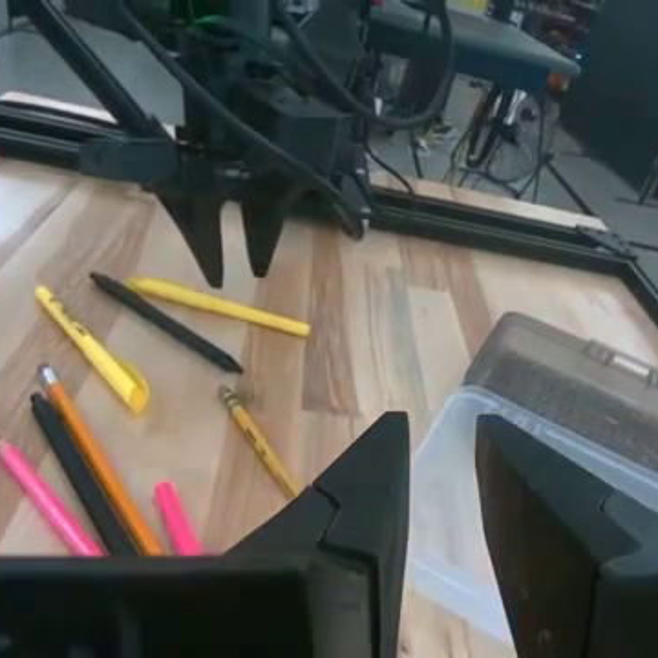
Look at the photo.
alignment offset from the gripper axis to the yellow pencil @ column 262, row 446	Left by 8 centimeters, then down by 12 centimeters.
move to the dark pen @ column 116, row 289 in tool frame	Left by 21 centimeters, then down by 6 centimeters, then forward by 31 centimeters.
